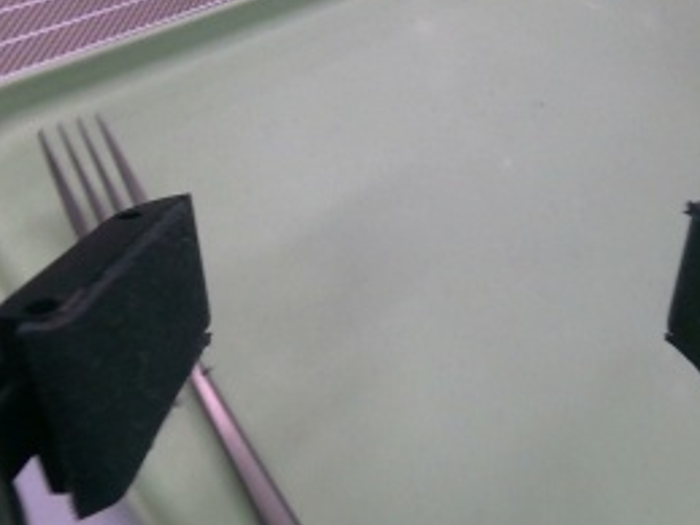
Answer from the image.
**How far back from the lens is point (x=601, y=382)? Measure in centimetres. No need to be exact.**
Somewhere near 20 cm.

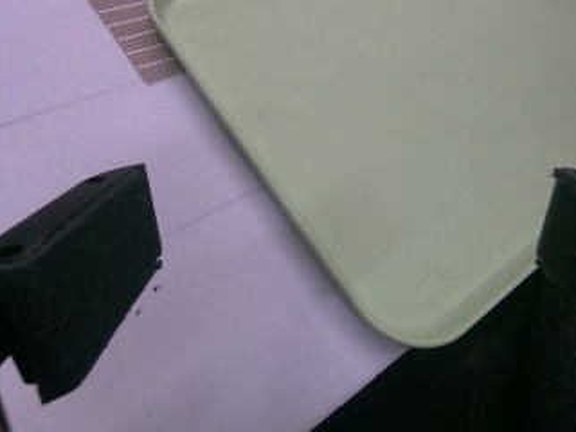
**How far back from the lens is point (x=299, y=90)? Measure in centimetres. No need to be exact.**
Somewhere near 24 cm.

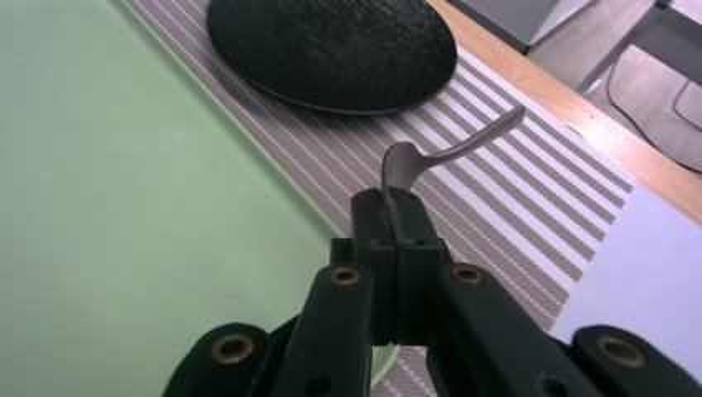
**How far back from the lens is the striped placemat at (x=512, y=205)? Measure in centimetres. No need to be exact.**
Somewhere near 26 cm.

